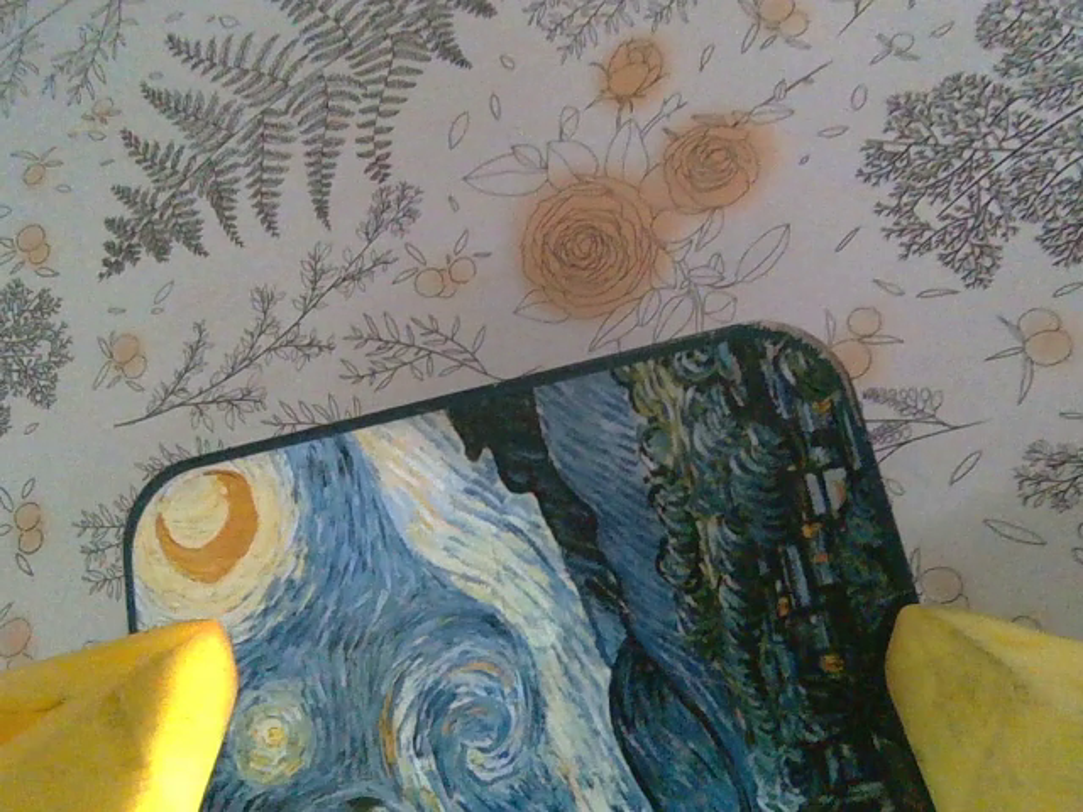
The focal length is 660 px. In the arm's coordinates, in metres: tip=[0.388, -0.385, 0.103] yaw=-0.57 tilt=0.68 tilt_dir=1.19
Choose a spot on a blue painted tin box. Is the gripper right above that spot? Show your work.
Blue painted tin box: pixel (510, 559)
Spot straight below the gripper: (570, 637)
Error right in the picture ≈ -0.009 m
Error up in the picture ≈ 0.013 m
Picture right, in the arm's axes = (cos(yaw), sin(yaw)) = (cos(-0.57), sin(-0.57)) = (0.842, -0.540)
Picture up, in the arm's axes = (-sin(yaw), cos(yaw)) = (0.540, 0.842)
Move = error right · picture right + error up · picture up = -0.009 · (0.842, -0.540) + 0.013 · (0.540, 0.842) = (-0.001, 0.016) m
New position = tip + move = (0.388, -0.385) + (-0.001, 0.016) = (0.387, -0.369) m
Length of the move = √((-0.001)² + 0.016²) = 0.016 m
Lined up (within 0.02 m)? 0.016 < 0.02, so yes
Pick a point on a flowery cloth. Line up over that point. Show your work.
Flowery cloth: pixel (339, 170)
Spot straight below the gripper: (570, 637)
Error right in the picture ≈ -0.079 m
Error up in the picture ≈ 0.133 m
Picture right, in the arm's axes = (cos(yaw), sin(yaw)) = (cos(-0.57), sin(-0.57)) = (0.842, -0.540)
Picture up, in the arm's axes = (-sin(yaw), cos(yaw)) = (0.540, 0.842)
Move = error right · picture right + error up · picture up = -0.079 · (0.842, -0.540) + 0.133 · (0.540, 0.842) = (0.005, 0.155) m
New position = tip + move = (0.388, -0.385) + (0.005, 0.155) = (0.393, -0.230) m
Length of the move = √(0.005² + 0.155²) = 0.155 m
Already lined up (within 0.02 m)? 0.155 ≥ 0.02, so no
